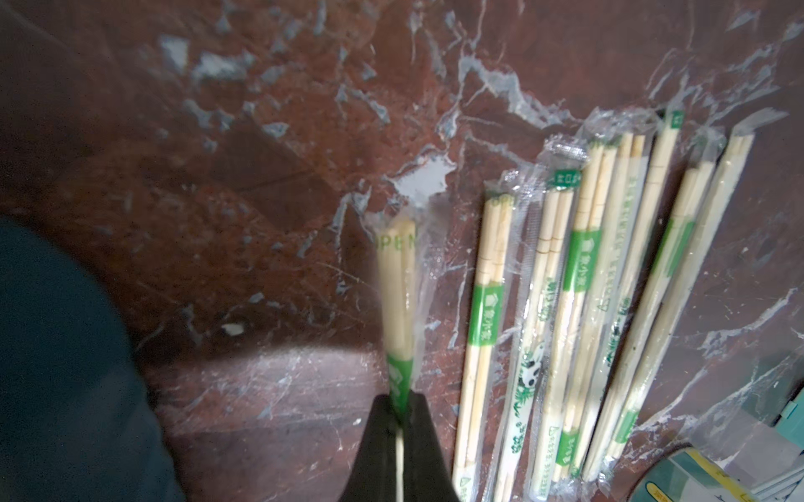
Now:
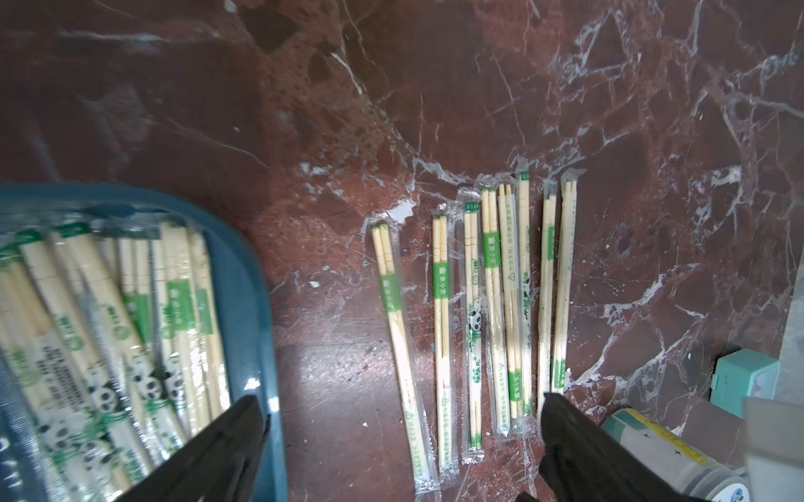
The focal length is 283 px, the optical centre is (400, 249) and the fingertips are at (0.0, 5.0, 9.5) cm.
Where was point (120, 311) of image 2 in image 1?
out of view
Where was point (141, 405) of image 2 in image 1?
out of view
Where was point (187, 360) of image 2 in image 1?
out of view
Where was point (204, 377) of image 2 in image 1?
out of view
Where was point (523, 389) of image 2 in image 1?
[577, 451]
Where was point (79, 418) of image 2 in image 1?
out of view
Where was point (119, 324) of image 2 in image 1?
out of view
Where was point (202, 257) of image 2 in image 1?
out of view
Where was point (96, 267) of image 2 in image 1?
out of view
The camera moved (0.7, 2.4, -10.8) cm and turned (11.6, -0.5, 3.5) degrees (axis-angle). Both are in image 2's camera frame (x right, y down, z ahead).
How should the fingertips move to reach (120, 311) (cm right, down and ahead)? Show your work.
Match in image 1: out of view, so can't triangulate
Depth by eye ≈ 15.8 cm
Right of the camera ≈ -15.7 cm
Down from the camera ≈ 3.2 cm
From the fingertips = (right, down, depth) - fingertips = (-15.7, 3.2, 15.8) - (0.0, 5.0, 9.5) = (-15.7, -1.8, 6.3) cm
Is that point where the fingertips would close? no
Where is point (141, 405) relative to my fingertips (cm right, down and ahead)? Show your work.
Match in image 1: out of view, so can't triangulate
Depth by eye ≈ 16.5 cm
Right of the camera ≈ -15.2 cm
Down from the camera ≈ 8.6 cm
From the fingertips = (right, down, depth) - fingertips = (-15.2, 8.6, 16.5) - (0.0, 5.0, 9.5) = (-15.2, 3.6, 7.0) cm
Is that point where the fingertips would close? no
